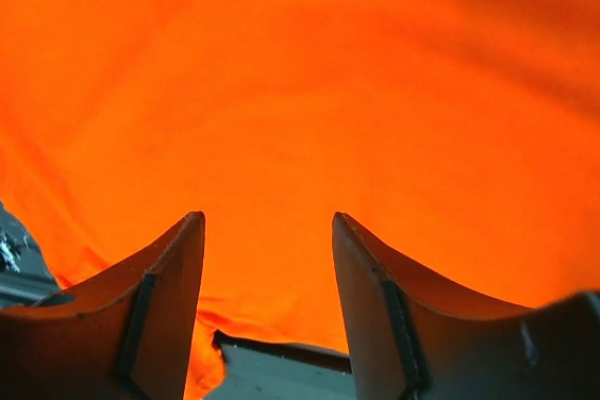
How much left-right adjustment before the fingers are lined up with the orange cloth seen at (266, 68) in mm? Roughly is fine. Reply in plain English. Probably 1 millimetre to the left.
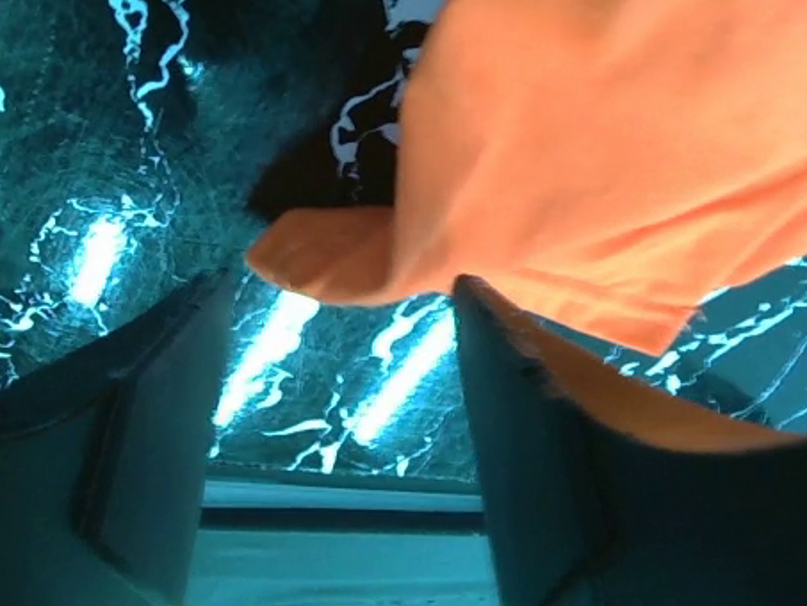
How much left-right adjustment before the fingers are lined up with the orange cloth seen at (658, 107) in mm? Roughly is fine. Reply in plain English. Probably 67 millimetres to the right.
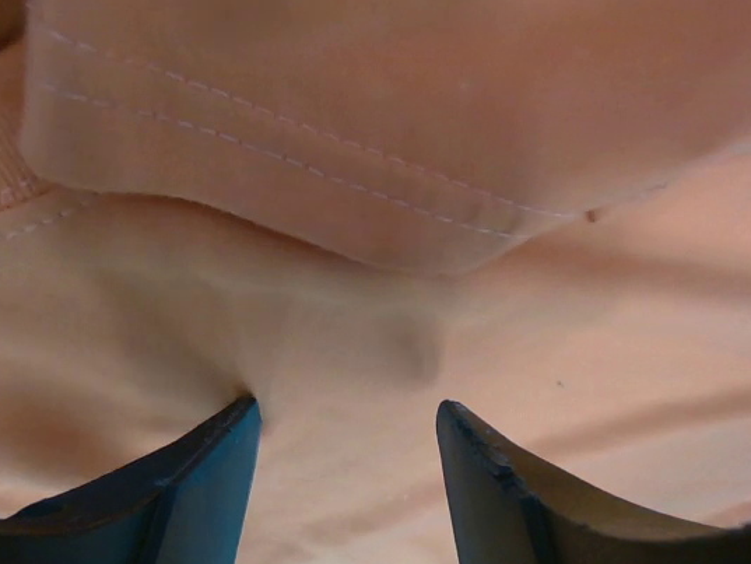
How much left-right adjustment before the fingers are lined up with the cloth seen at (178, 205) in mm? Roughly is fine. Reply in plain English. Probably 32 millimetres to the left.
